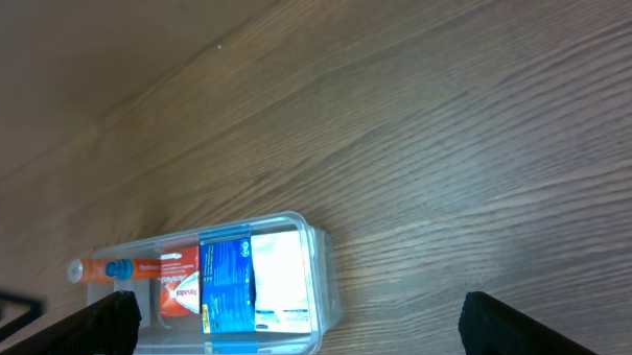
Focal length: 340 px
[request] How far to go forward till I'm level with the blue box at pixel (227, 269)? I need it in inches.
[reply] Approx. 10.5 inches
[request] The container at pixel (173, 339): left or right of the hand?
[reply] Left
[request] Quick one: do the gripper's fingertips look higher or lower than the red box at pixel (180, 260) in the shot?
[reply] Lower
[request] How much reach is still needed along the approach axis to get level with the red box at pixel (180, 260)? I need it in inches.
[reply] Approx. 12.1 inches
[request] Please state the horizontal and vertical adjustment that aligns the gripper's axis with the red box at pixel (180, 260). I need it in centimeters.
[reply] 15.9 centimeters left and 21.4 centimeters down
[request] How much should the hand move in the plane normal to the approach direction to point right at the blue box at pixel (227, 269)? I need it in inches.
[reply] 3.4 inches left and 7.7 inches down
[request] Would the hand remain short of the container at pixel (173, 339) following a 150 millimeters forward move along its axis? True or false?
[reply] True
